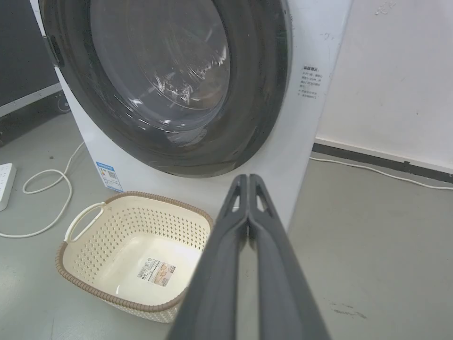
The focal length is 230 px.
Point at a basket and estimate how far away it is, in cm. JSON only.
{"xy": [129, 259], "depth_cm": 61.0}
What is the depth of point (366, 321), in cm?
52.1
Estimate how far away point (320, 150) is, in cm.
101.2
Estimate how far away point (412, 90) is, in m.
0.764
